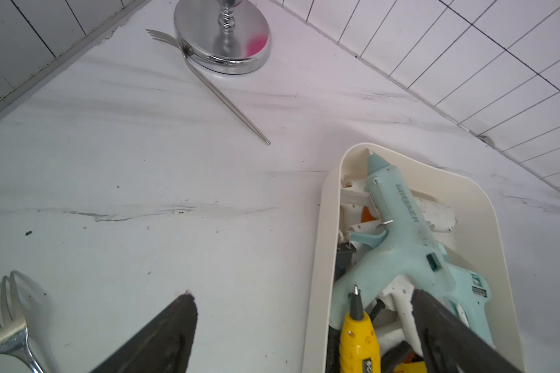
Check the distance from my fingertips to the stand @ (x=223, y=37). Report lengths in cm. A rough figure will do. Approximately 37 centimeters.
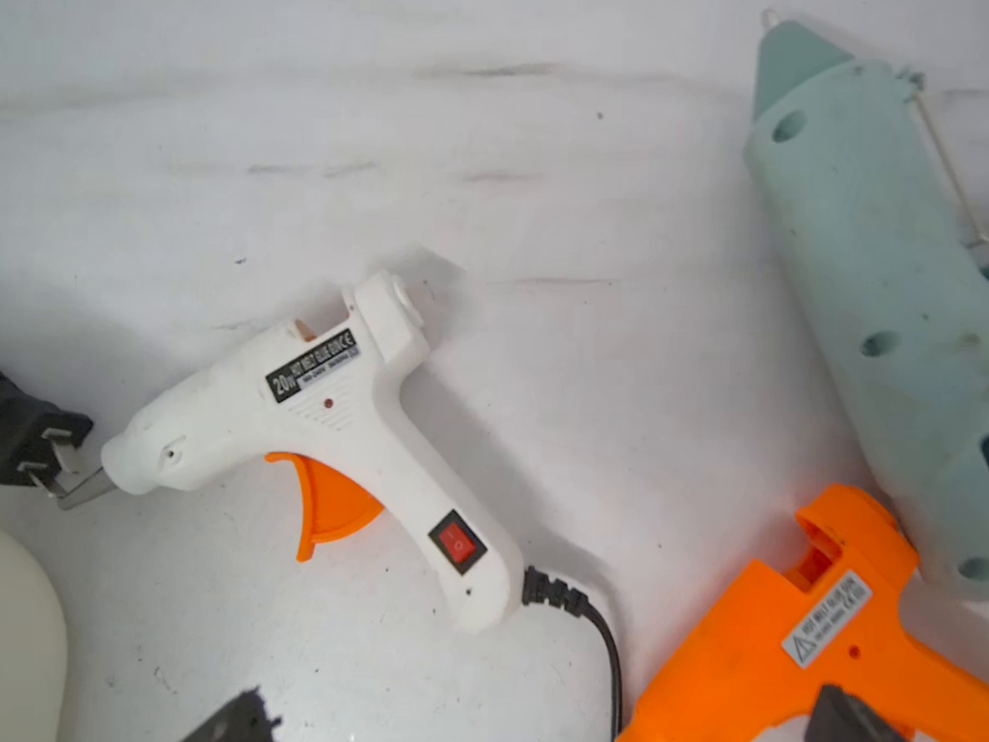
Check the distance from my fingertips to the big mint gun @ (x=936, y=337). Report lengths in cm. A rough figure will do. Approximately 13 centimeters.
